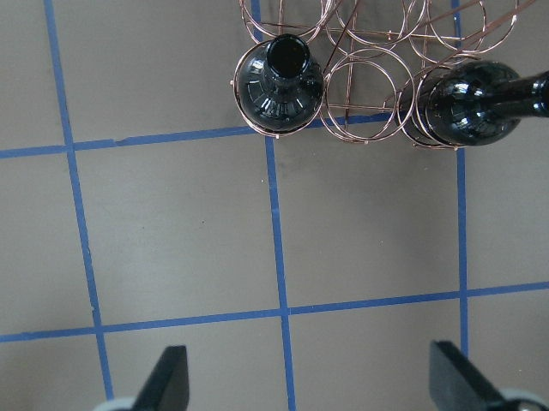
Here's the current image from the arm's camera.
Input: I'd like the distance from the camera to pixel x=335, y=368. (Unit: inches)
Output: 21.1
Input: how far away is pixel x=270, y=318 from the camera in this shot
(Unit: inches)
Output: 20.6
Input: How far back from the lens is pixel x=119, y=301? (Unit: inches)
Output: 20.3
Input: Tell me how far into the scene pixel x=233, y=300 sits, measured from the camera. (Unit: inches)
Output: 20.4
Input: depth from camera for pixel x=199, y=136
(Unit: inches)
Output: 19.2
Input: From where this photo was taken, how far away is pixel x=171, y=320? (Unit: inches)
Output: 20.5
